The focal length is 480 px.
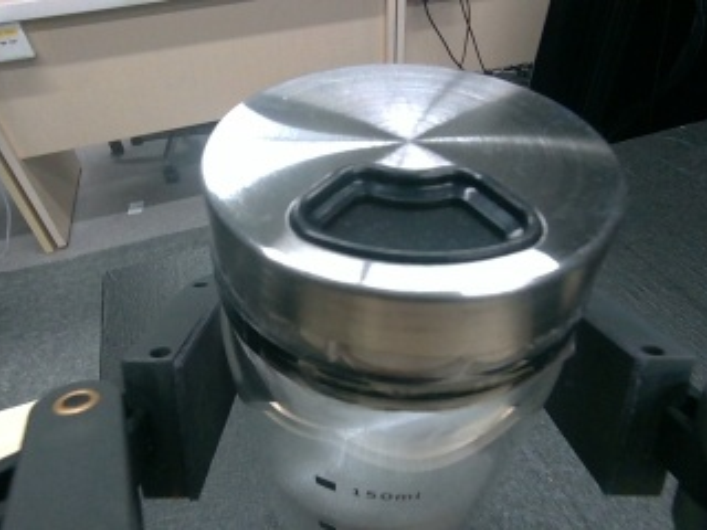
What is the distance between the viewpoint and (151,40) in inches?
49.32

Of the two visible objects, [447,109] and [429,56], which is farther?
[429,56]

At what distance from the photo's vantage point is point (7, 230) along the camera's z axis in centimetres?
158.0

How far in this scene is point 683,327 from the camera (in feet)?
0.701

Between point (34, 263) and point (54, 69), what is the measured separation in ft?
1.995

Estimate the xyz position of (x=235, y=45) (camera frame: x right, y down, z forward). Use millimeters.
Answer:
(-333, -618, 1338)

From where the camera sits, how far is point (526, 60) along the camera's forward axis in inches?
67.55

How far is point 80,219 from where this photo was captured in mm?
1633

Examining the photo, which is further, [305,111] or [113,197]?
[113,197]

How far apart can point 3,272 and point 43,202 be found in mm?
251

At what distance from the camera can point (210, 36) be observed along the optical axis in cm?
129.8

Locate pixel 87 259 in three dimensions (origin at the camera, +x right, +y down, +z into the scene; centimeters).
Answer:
(-83.3, -1.7, 147.8)

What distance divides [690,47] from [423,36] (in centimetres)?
71.7

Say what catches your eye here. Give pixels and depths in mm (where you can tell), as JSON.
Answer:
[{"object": "brushed-metal lid", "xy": [407, 208], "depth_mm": 63}, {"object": "glass jar", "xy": [396, 440]}]

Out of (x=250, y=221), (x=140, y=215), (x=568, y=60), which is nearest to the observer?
(x=250, y=221)

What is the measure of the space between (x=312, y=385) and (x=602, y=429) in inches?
1.94

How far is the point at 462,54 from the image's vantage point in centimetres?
160.8

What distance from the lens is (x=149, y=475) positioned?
0.072 m
